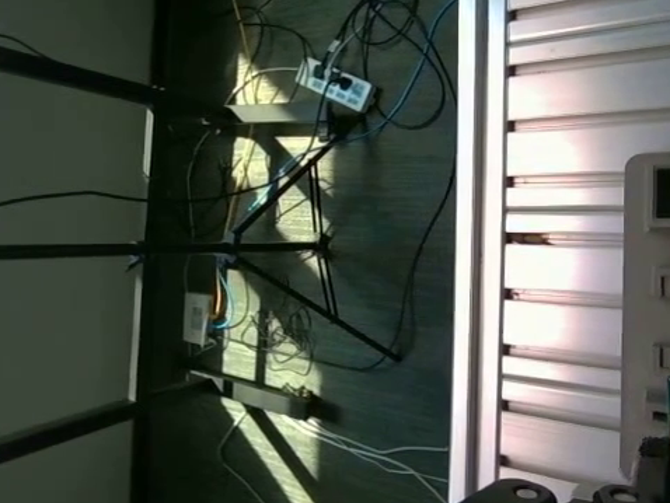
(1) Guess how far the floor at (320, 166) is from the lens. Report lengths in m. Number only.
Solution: 1.233
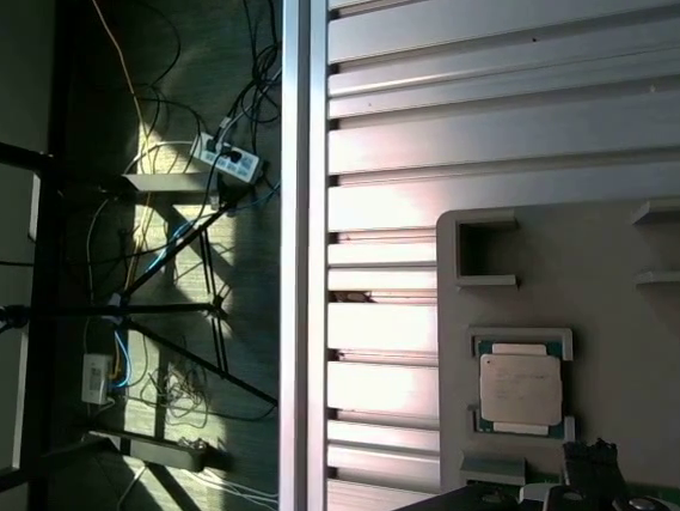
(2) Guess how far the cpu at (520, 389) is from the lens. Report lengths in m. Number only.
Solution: 0.267
